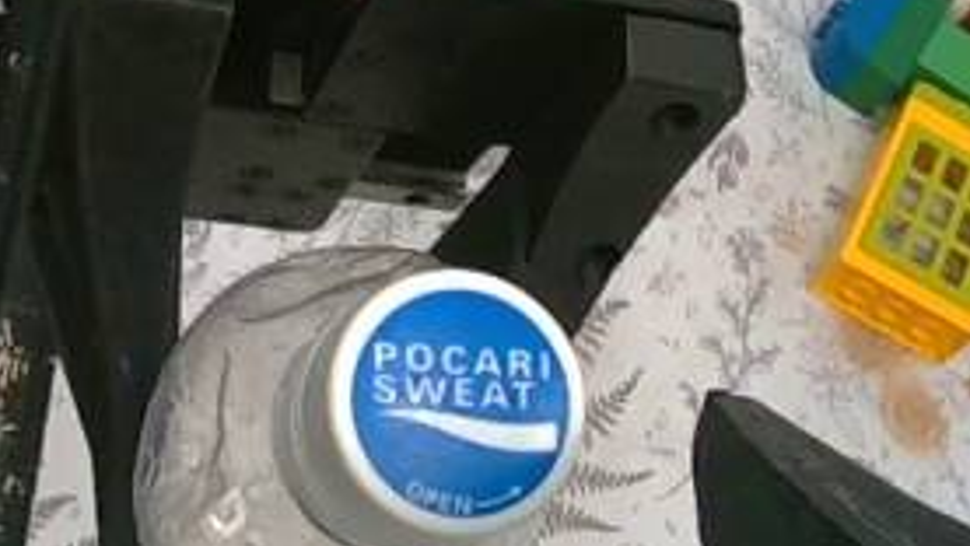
[request] Is the blue label narrow enough for a 3.9 centimetres grip?
[reply] yep
[request] How far should the bottle @ <362, 442> move left/right, up/down and forward/back, in the camera's frame, to reach where the blue label @ <463, 393> is? (in centimetres) A rough figure will do.
[reply] right by 1 centimetre, up by 0 centimetres and forward by 0 centimetres
